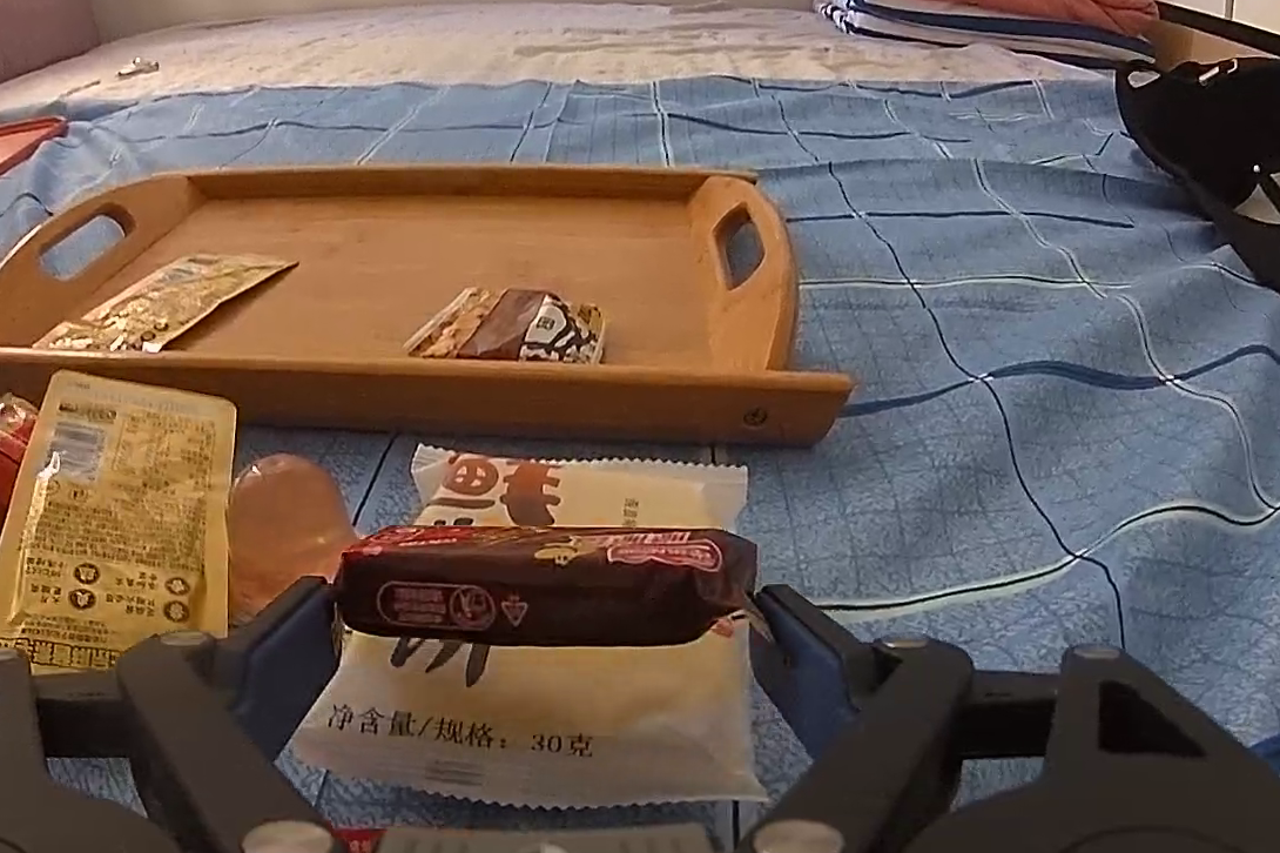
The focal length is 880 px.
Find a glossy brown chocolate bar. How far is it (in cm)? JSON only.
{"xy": [544, 584], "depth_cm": 12.8}
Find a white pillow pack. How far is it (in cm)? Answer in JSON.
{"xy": [544, 689], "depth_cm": 16.5}
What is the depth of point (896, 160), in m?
0.54
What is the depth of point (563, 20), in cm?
134.8
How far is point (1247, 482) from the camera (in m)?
0.23
